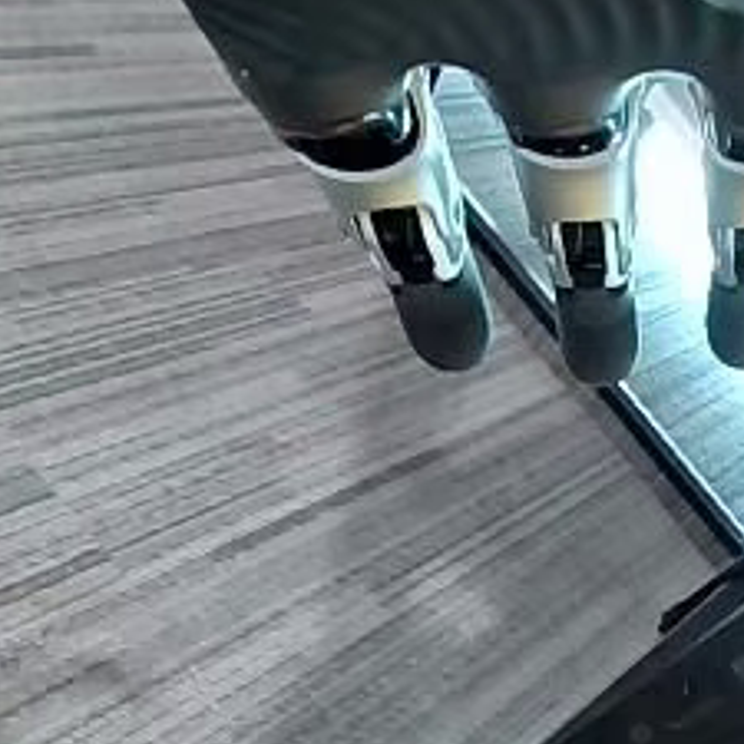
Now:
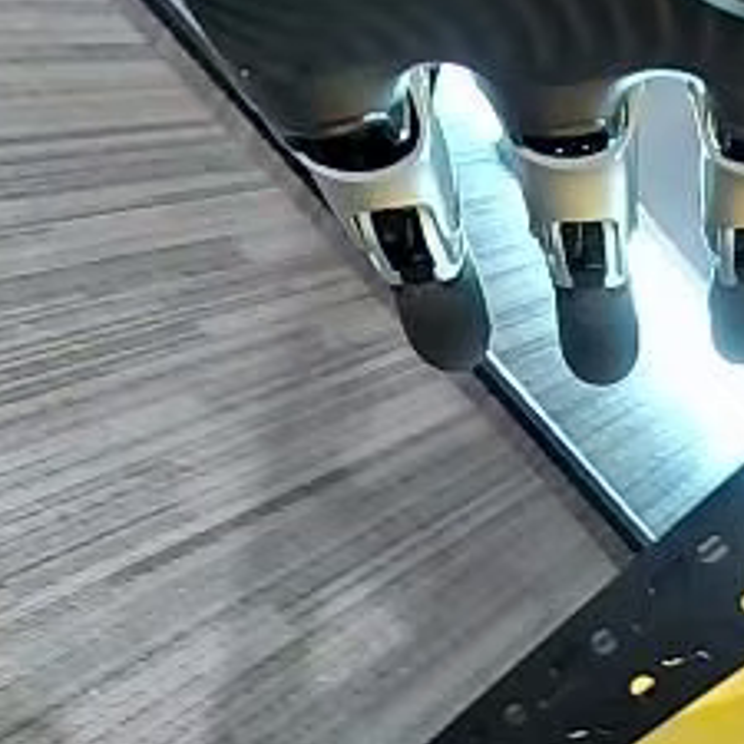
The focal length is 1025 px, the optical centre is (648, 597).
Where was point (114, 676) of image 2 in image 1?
[212, 653]
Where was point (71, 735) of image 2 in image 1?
[170, 711]
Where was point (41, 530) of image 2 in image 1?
[146, 504]
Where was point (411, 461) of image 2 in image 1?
[504, 443]
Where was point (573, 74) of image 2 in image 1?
on the gripper
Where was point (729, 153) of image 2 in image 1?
on the gripper
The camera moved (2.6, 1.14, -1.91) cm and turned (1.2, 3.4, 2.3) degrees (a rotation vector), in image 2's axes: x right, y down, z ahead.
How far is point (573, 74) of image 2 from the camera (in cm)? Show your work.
In image 1: it moves with the camera, so can't triangulate
Estimated depth ~ 9.2 cm
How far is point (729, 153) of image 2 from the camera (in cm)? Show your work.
In image 1: it moves with the camera, so can't triangulate
Estimated depth ~ 14.2 cm
